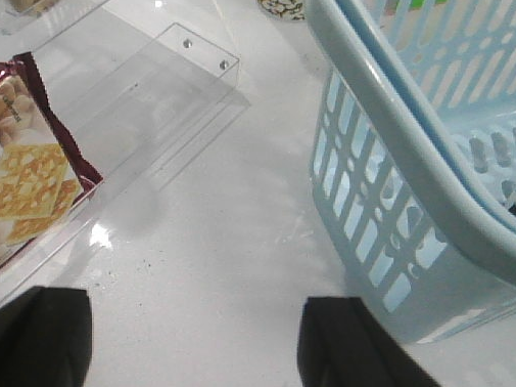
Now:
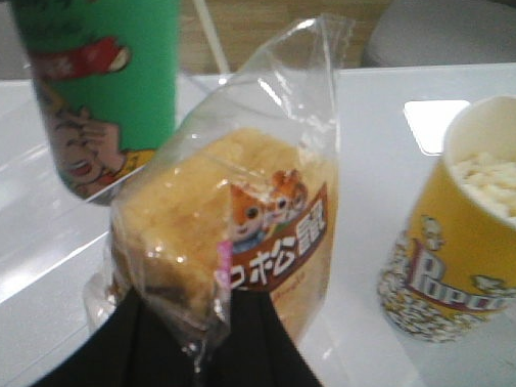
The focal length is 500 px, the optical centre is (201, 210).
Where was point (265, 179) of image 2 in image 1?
out of view
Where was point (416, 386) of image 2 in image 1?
[281, 50]
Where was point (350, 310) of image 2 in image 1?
[231, 12]
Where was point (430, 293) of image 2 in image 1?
out of view
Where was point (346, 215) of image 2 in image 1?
out of view
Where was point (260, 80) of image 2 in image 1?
out of view
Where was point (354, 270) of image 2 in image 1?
out of view
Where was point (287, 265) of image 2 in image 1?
moved
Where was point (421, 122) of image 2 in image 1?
out of view
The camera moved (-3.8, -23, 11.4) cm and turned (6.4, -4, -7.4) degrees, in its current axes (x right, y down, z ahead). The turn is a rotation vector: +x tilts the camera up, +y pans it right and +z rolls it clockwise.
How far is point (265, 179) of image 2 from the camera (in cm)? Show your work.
Same point in image 1: out of view, so can't triangulate
Depth by eye: about 12.2 cm
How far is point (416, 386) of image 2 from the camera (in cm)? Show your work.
Same point in image 1: (281, 50)
Lens distortion: small
Without the rotation = (281, 50) rotated by (-6.4, 4, 7.4) degrees = (331, 121)
Disparity in y = 121 - 386 = -265 px
Pixels from centre = 121 - 210 = -89 px
Depth = (focal length * move down - pixels from centre * move ahead) / disparity = (500 * (-23) - (-89) * 11.4) / (-265) = (-11500 - (-1014.6)) / (-265) = -10485.4 / (-265) = 39.6 cm
